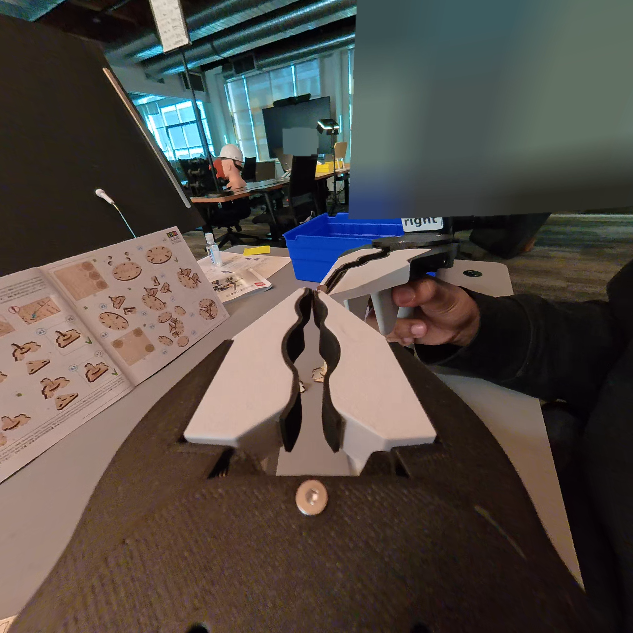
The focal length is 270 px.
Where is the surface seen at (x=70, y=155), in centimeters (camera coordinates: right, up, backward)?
(-31.7, 20.8, -34.2)

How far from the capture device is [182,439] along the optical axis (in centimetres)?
6.4

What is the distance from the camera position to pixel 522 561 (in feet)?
0.141

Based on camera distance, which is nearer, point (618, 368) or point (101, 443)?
point (618, 368)

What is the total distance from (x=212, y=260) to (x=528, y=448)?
2.324 ft

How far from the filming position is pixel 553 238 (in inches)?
106.17

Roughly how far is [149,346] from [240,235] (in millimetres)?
2992

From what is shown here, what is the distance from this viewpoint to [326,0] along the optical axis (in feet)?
12.447

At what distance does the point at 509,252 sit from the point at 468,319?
2431 millimetres

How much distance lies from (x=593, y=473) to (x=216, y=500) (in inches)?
11.88

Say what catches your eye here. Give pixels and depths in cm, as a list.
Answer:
- grey table (51, 514): 22.1 cm

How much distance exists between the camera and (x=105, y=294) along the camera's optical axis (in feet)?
1.083

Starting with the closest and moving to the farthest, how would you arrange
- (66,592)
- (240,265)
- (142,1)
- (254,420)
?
1. (66,592)
2. (254,420)
3. (240,265)
4. (142,1)

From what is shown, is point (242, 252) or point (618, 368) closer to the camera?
point (618, 368)

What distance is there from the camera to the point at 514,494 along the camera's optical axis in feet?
0.178

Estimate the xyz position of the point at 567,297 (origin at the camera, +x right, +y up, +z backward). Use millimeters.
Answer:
(1671, 128, -1765)

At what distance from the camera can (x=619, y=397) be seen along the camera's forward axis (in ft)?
0.713

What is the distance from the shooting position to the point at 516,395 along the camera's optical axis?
281mm
